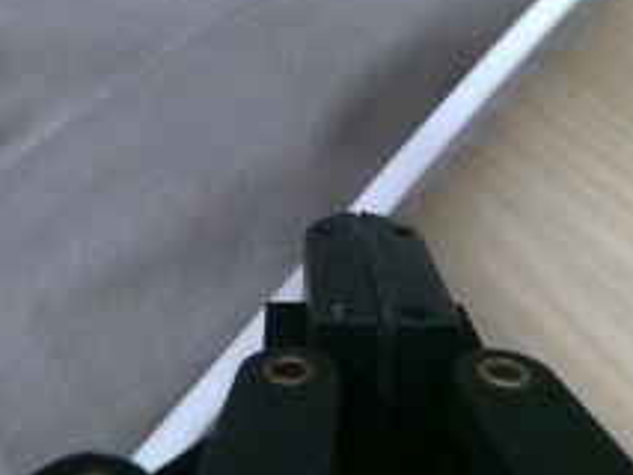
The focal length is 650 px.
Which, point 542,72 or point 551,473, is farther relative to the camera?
point 542,72

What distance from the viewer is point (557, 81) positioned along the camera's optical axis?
0.20 metres

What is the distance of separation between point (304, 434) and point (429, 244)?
5.12 inches

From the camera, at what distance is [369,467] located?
0.08 metres

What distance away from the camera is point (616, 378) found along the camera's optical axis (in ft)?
0.57

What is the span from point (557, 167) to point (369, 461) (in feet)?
0.46

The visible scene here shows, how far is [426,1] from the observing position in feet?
0.64

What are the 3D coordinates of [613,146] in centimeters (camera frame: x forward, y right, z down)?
(19.4, 8.8, -2.7)

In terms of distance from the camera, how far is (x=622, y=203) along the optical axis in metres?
0.19

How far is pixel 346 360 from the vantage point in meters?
0.07

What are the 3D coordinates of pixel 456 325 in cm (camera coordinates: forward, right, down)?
(7.4, 1.6, 1.0)

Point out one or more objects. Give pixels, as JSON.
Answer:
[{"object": "cloth", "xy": [156, 129]}]

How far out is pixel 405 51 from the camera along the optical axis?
190mm

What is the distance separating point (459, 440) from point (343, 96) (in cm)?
13.2

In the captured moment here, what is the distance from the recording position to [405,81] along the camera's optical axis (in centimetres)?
19.0

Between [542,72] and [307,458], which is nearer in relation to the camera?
[307,458]

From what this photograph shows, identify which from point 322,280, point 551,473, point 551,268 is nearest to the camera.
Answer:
point 551,473
